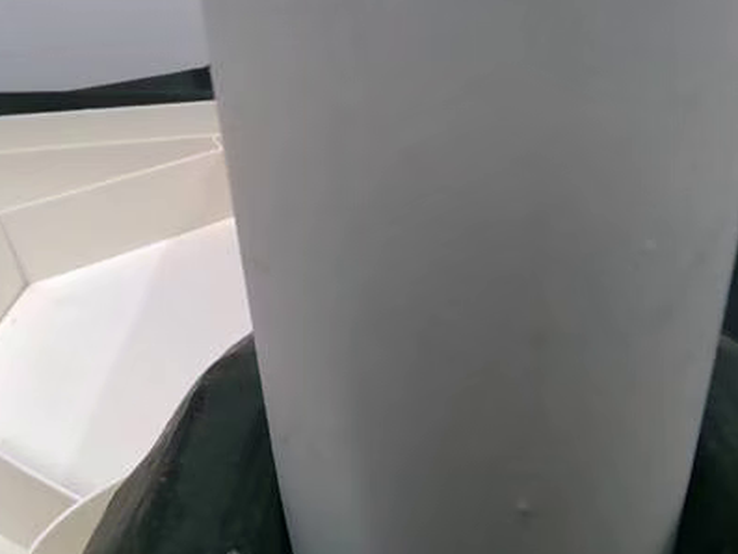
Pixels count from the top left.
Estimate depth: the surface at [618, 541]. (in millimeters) 57 mm
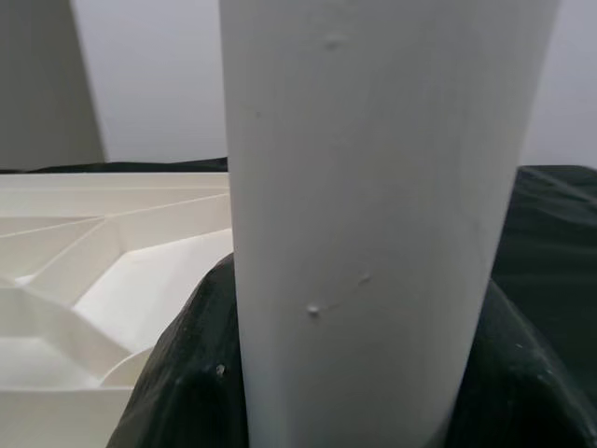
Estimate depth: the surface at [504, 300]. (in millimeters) 64 mm
